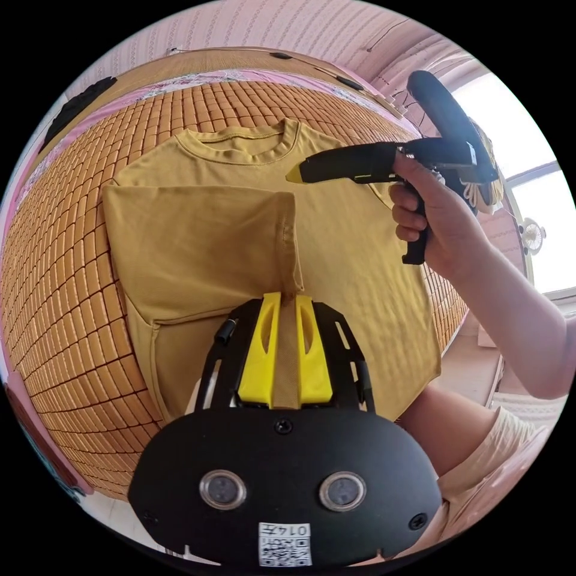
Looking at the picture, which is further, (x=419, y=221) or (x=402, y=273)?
(x=402, y=273)

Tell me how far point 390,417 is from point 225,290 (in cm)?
35.1

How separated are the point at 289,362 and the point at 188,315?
0.389 feet

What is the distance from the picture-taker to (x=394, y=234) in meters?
0.262

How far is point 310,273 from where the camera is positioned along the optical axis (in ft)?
0.657

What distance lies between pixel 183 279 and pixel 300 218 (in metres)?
0.156

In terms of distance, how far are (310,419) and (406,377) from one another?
311mm

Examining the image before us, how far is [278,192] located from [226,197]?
0.216ft

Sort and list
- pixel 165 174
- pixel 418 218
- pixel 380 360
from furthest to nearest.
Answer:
1. pixel 380 360
2. pixel 165 174
3. pixel 418 218

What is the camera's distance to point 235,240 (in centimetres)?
18.1

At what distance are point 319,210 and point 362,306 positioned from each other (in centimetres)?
14.8

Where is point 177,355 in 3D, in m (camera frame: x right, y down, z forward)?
(-0.114, 0.063, 0.143)

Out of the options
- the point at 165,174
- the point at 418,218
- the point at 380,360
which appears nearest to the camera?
the point at 418,218

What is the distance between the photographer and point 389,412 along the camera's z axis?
0.230 meters

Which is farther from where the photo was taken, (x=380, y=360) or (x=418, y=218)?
(x=380, y=360)

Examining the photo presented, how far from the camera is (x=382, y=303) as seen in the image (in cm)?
23.6

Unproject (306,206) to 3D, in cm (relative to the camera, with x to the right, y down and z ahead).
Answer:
(2.2, -11.9, 21.3)

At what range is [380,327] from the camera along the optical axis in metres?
0.231

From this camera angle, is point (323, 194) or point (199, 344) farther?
point (323, 194)

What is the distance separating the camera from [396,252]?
10.20 inches

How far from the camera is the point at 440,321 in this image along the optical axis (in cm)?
30.7

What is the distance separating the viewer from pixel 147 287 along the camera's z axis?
0.138m

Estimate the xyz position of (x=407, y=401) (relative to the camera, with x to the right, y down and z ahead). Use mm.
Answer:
(234, 217, 250)
